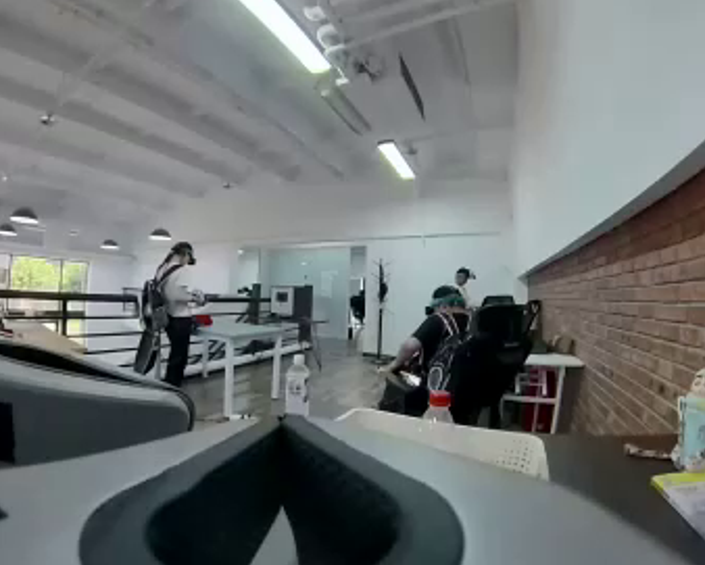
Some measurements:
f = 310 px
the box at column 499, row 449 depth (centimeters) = 54.5
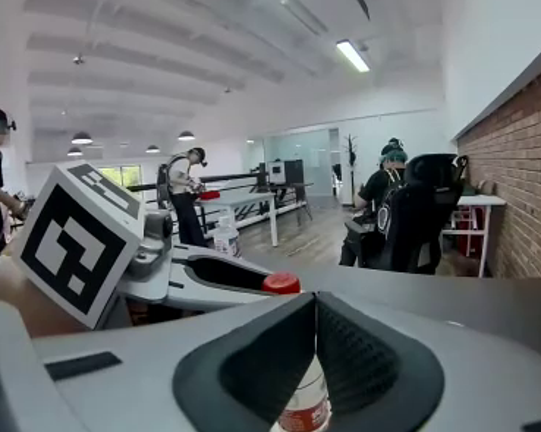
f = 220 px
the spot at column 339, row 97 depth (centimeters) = 445.9
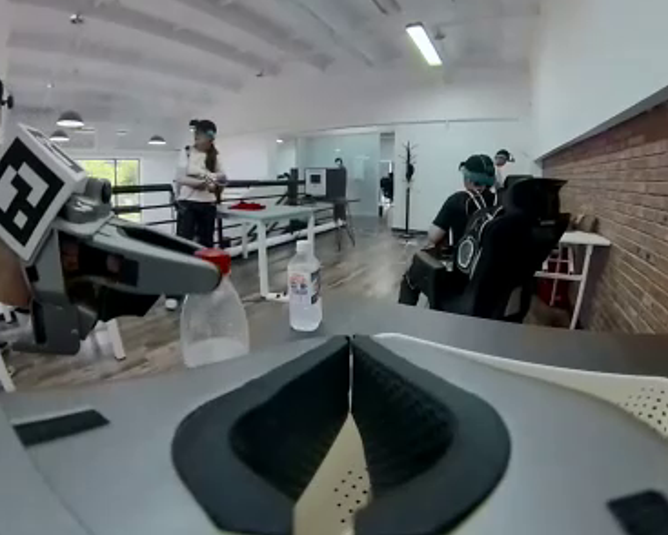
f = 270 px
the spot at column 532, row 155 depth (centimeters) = 348.0
